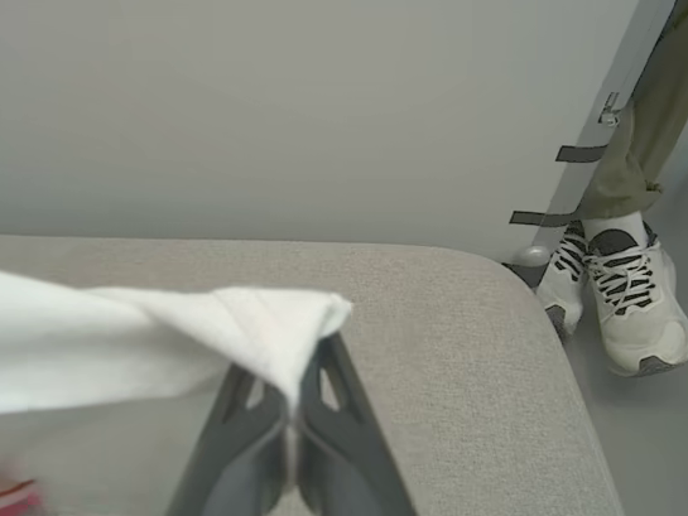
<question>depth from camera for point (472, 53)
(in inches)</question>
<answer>Around 23.4 in.</answer>
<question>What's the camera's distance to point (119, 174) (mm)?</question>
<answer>Around 703 mm.</answer>
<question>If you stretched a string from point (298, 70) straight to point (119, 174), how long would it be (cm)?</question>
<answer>Around 25.3 cm.</answer>
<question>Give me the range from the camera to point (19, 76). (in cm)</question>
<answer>Around 61.2 cm.</answer>
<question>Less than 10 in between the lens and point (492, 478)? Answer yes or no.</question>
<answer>No.</answer>
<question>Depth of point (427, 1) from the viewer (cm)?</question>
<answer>Around 55.8 cm.</answer>
